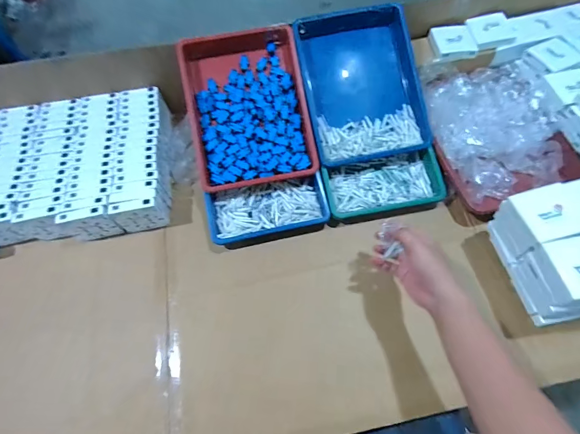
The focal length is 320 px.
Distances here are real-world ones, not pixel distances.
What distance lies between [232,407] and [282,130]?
0.52 meters

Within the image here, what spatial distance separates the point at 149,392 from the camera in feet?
1.73

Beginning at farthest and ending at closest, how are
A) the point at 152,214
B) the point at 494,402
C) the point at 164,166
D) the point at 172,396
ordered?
the point at 164,166
the point at 152,214
the point at 172,396
the point at 494,402

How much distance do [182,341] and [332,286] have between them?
0.29 m

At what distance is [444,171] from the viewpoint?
66.8 cm

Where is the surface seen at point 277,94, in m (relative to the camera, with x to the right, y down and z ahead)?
(-0.027, -0.259, 0.675)

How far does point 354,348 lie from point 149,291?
39.7 centimetres

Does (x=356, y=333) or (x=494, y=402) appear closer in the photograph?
(x=494, y=402)

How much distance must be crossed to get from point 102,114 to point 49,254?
0.33 m

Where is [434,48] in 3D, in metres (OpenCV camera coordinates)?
(0.337, -0.392, 0.744)

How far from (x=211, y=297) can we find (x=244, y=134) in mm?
337

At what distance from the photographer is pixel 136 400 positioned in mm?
525

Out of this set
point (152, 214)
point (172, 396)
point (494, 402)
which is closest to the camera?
point (494, 402)

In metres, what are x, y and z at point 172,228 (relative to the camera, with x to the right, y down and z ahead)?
(-0.247, 0.024, 0.671)

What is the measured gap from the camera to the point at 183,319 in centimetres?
58.4

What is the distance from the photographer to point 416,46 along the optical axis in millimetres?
772

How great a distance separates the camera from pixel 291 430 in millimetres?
519

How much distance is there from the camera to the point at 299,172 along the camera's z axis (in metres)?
0.66

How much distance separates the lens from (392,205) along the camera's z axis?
25.93 inches

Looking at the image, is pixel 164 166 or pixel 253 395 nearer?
pixel 253 395

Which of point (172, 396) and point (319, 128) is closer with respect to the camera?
point (172, 396)

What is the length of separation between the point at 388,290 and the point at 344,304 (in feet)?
0.28

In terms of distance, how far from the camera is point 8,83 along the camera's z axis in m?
0.82
